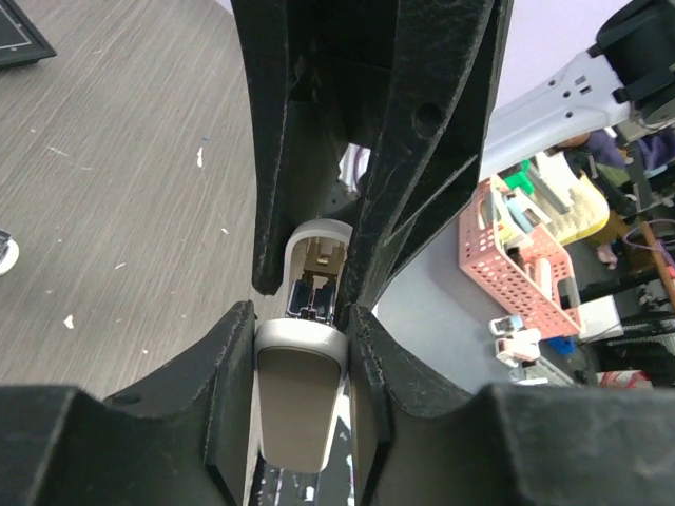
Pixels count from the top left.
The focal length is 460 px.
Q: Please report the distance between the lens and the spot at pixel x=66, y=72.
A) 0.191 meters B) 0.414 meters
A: B
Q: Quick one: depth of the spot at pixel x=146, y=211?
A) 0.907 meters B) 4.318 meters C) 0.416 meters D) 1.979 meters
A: C
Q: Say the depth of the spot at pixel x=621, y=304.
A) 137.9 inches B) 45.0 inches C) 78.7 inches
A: A
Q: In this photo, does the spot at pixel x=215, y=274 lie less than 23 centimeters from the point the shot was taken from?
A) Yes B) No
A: B
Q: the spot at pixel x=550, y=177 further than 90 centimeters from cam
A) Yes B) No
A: A
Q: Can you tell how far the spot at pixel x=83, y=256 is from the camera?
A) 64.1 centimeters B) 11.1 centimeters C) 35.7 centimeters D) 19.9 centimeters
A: C
